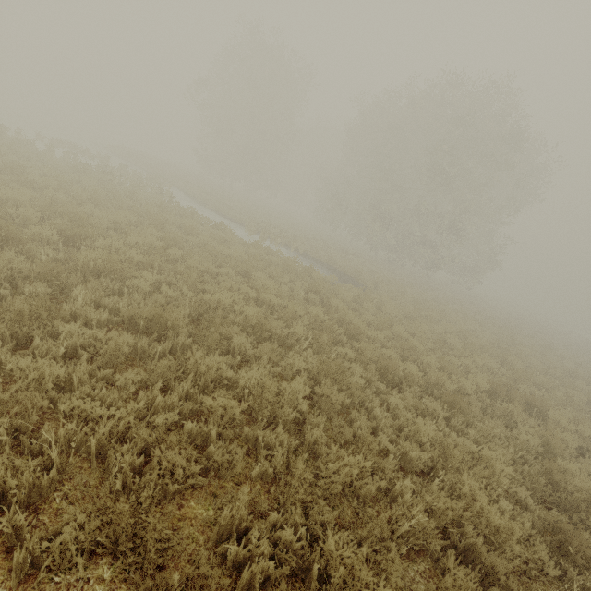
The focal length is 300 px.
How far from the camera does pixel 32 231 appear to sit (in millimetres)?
6309

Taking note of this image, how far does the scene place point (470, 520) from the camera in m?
4.03

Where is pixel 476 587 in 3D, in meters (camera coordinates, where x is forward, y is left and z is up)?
(3.19, -1.95, -3.15)

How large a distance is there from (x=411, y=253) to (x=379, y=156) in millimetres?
9796

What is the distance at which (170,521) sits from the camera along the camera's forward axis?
290cm

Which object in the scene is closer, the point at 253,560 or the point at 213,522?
the point at 253,560

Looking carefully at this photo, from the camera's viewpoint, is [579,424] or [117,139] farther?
[117,139]

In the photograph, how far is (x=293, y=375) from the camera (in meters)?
6.04

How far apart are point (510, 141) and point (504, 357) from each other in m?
21.1

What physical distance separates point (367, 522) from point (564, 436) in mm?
6812

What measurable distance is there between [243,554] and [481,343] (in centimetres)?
1321

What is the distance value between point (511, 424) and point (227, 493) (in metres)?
7.72

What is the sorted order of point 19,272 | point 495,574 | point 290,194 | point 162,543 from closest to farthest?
point 162,543, point 495,574, point 19,272, point 290,194

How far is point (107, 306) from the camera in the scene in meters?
5.46

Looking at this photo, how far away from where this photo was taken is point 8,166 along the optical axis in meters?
9.96

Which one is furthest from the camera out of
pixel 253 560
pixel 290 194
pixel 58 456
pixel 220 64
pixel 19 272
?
pixel 290 194

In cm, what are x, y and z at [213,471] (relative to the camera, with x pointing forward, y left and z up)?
(354, 98, -211)

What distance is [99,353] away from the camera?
13.8 ft

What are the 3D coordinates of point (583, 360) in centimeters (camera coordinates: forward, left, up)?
(2094, -2038, -461)

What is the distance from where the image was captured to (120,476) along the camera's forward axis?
9.71ft

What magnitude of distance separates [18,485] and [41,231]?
5923 mm

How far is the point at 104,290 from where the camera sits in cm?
598

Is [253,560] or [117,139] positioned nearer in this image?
[253,560]
